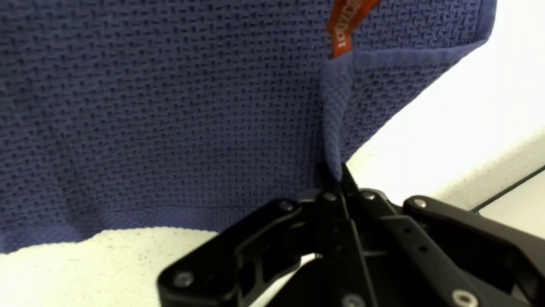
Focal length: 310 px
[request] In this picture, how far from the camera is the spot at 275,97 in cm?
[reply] around 15 cm
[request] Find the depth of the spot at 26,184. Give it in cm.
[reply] around 15 cm
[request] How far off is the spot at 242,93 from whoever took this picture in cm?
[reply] around 15 cm
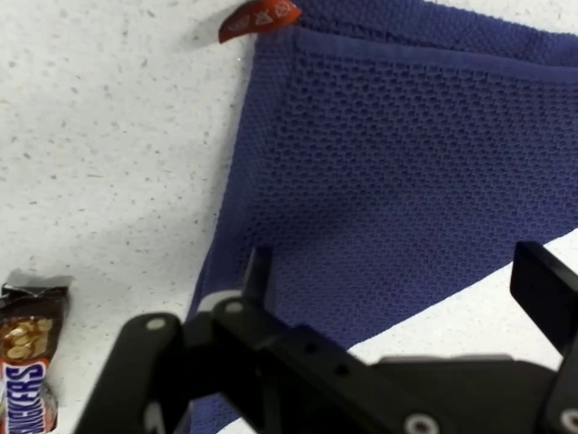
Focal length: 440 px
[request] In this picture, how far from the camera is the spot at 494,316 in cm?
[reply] around 34 cm
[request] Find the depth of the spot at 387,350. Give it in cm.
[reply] around 34 cm
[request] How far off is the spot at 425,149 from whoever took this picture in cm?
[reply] around 21 cm
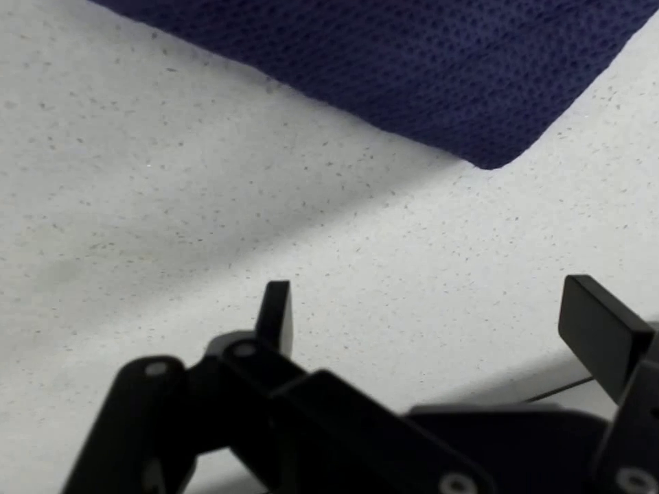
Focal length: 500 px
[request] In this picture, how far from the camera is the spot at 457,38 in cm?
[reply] around 20 cm
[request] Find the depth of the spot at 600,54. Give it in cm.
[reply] around 21 cm
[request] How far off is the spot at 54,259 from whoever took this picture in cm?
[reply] around 28 cm
